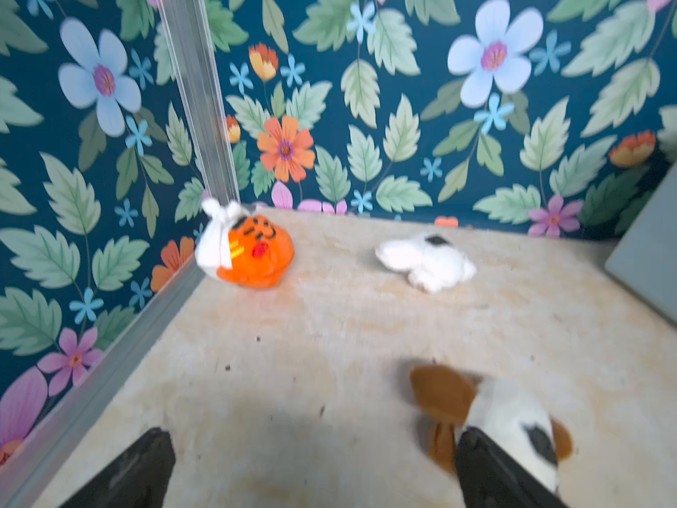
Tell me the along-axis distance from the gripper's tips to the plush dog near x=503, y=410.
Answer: About 2.5 in.
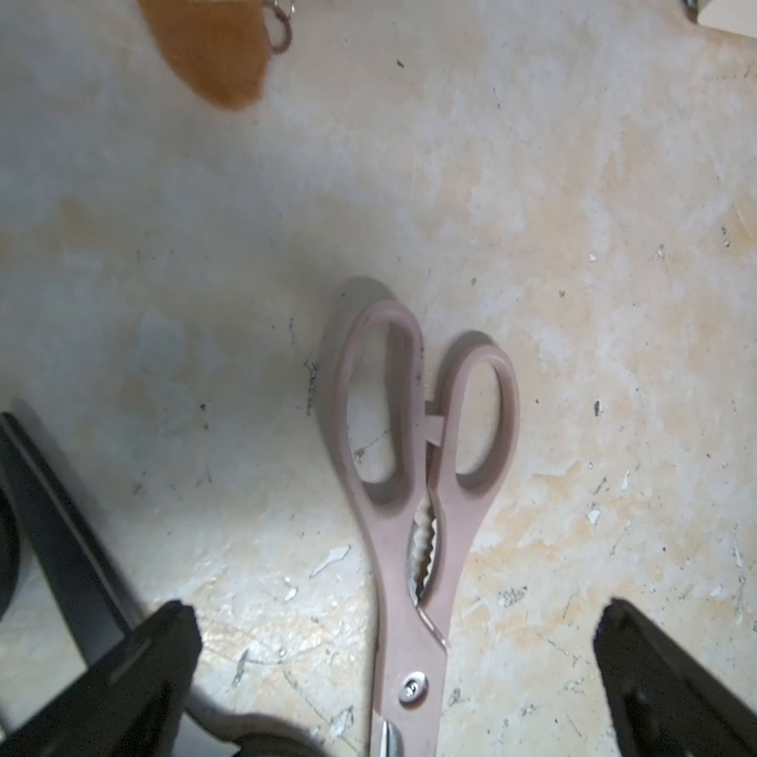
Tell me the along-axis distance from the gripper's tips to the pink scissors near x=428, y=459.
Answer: About 2.5 in.
